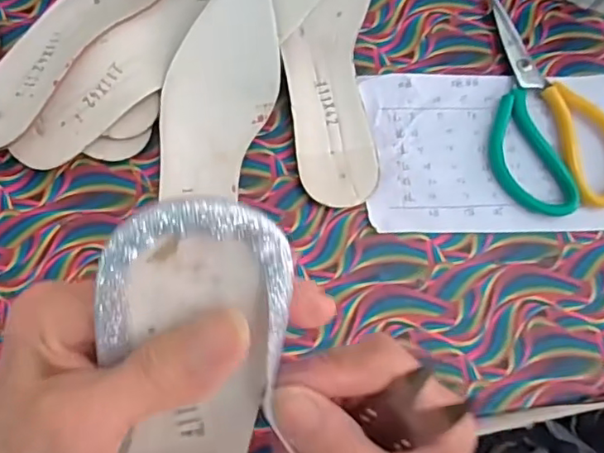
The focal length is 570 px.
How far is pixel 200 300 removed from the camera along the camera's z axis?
7.28 inches

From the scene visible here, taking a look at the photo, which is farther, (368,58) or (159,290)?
(368,58)

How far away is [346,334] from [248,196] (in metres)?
0.119

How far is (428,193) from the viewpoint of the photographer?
0.446 meters

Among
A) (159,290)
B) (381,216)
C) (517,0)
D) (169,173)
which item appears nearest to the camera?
(159,290)

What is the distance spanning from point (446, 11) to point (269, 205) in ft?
0.772

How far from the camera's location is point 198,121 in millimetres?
409

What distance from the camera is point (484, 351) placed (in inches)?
16.52

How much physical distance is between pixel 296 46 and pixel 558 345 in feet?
0.949

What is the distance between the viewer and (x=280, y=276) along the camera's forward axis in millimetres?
182

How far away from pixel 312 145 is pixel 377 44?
11.5cm

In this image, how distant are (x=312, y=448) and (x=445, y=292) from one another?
0.773ft

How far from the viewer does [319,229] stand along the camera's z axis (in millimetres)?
424

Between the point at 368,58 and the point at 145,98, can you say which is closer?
the point at 145,98

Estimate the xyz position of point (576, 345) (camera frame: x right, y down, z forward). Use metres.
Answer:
(0.186, 0.081, 0.432)

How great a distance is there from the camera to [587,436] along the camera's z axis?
1105 millimetres

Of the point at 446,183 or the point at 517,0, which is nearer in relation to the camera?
the point at 446,183

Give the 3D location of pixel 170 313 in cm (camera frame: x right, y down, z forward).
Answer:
(-4.4, 2.8, 18.4)

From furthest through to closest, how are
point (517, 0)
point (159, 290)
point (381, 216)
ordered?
point (517, 0)
point (381, 216)
point (159, 290)

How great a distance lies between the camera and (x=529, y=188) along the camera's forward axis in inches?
18.29

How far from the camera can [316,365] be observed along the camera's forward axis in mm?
218

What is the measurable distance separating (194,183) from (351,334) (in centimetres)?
14.9

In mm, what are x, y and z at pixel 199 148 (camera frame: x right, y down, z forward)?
(-75, -57, 405)
